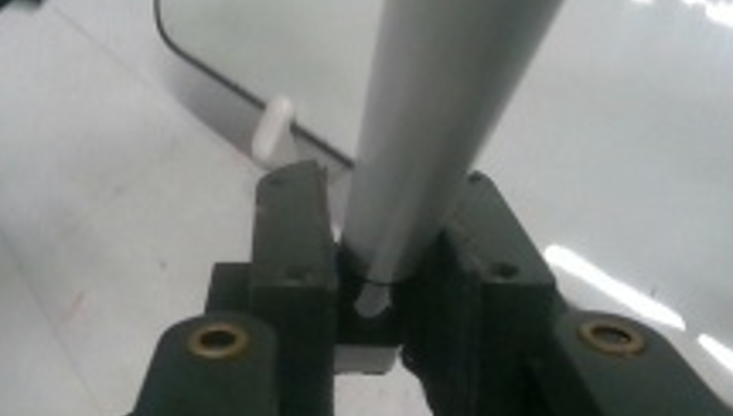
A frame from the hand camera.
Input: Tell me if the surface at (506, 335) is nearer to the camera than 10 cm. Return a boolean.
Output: True
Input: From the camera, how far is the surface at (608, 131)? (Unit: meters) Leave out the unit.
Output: 0.164
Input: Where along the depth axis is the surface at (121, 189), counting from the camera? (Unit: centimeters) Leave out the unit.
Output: 29.8
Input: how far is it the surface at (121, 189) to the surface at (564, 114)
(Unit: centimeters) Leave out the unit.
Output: 19.4
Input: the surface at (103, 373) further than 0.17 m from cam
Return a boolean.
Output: True
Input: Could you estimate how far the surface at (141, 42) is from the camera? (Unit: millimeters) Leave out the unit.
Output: 375
